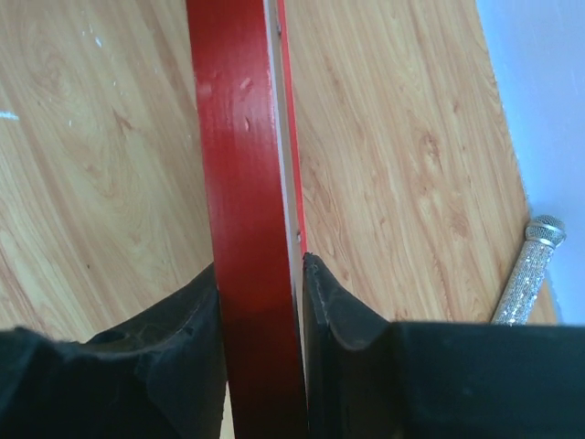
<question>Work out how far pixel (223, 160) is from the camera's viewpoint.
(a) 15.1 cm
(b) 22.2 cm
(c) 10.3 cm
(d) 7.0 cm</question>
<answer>(c)</answer>
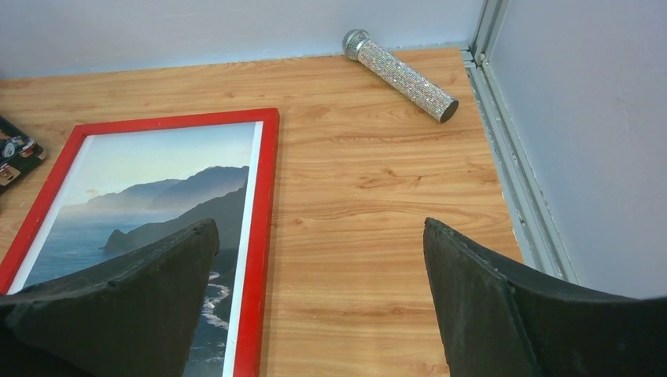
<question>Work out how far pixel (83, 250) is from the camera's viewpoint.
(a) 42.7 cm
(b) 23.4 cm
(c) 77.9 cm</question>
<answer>(a)</answer>
